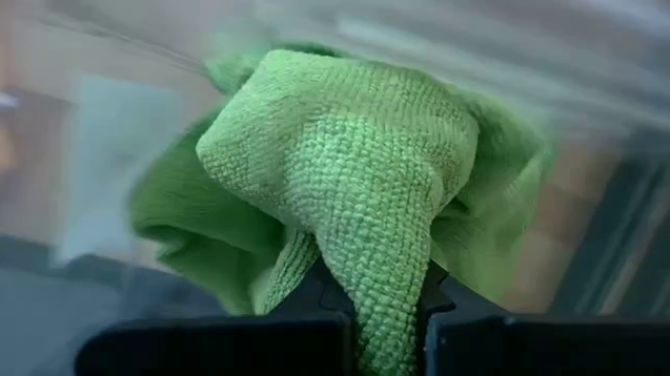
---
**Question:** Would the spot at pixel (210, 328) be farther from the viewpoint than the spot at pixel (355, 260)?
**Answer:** No.

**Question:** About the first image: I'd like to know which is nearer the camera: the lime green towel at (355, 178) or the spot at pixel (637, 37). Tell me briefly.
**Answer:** Should be the lime green towel at (355, 178).

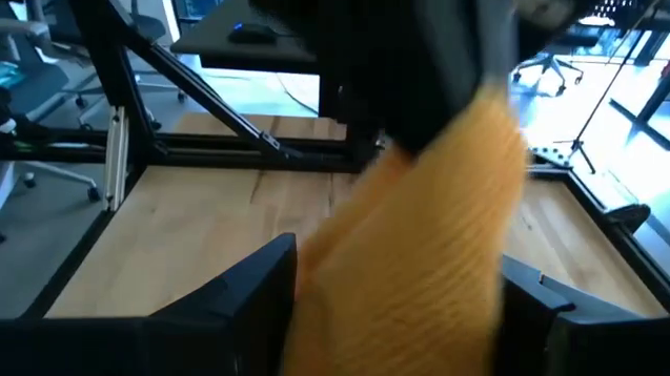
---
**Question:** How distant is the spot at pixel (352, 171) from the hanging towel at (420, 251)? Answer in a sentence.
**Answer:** It comes to 0.521 meters.

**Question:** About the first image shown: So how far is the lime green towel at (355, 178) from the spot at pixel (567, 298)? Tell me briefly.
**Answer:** About 0.268 meters.

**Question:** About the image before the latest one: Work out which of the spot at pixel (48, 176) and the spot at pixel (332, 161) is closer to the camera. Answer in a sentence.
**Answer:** The spot at pixel (332, 161) is in front.

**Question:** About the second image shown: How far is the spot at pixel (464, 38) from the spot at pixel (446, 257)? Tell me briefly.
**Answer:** Best guess: 0.044 meters.

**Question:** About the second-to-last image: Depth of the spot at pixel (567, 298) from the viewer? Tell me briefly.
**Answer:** Estimated at 0.260 meters.

